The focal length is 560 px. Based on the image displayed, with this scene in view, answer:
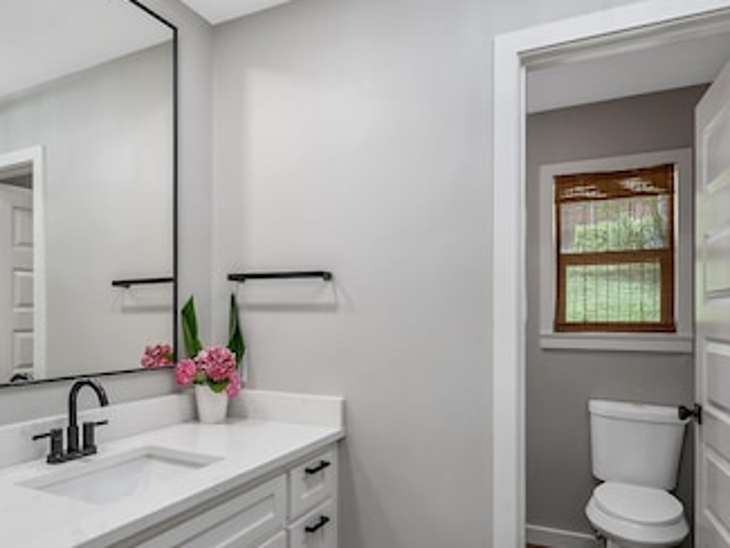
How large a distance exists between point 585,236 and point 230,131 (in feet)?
6.61

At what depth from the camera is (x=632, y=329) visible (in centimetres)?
305

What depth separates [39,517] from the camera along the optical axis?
40.0 inches

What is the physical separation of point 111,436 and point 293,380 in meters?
0.66

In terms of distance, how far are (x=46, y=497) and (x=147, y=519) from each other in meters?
0.30

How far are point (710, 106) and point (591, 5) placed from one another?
68 centimetres

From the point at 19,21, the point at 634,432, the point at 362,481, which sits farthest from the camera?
the point at 634,432

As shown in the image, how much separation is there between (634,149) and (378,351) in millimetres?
1986

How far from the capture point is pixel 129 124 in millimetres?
1855

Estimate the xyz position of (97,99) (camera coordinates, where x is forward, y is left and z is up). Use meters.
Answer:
(1.75, 0.87, 0.55)

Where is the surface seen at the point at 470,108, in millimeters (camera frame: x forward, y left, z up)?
(1845, -310, 505)

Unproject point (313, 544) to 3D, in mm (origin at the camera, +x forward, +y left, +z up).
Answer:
(1724, 175, -866)

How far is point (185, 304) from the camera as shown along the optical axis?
2028 mm

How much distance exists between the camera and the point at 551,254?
128 inches

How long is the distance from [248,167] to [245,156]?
46mm

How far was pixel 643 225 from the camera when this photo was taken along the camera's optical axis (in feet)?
10.3

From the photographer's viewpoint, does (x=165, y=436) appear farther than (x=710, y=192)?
No

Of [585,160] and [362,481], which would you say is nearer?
[362,481]

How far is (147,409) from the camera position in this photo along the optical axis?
1805 mm

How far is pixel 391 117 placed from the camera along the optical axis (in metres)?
1.95

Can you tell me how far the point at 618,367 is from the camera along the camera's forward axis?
3.01 meters

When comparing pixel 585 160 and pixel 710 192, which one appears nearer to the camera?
pixel 710 192

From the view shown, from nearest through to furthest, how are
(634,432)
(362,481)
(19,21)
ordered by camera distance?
(19,21) → (362,481) → (634,432)
